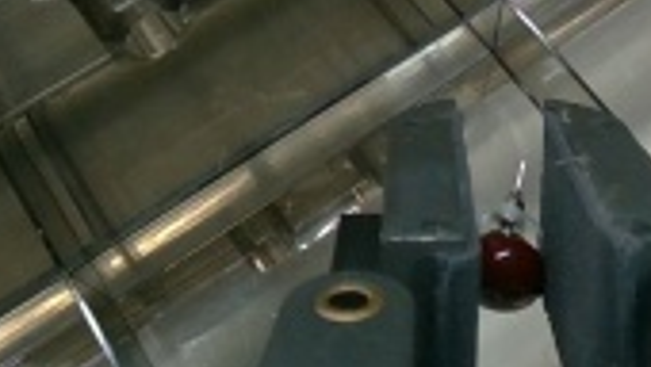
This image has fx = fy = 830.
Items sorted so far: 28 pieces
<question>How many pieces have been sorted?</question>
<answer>28 pieces have been sorted so far.</answer>
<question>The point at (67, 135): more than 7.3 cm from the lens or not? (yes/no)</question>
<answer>yes</answer>
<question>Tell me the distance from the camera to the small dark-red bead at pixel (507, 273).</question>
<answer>The camera is 9.2 cm from the small dark-red bead at pixel (507, 273).</answer>
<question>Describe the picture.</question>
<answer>A close-up of dark gripper jaws around a small shiny red ball, with shiny metallic and see-through surfaces behind.</answer>
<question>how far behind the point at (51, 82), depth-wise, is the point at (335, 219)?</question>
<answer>Something like 6.8 cm.</answer>
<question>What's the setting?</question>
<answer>Near a shiny metal and clear structure</answer>
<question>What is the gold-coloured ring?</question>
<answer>It looks like a brass bushing or eyelet around a hole in a dark gripper part.</answer>
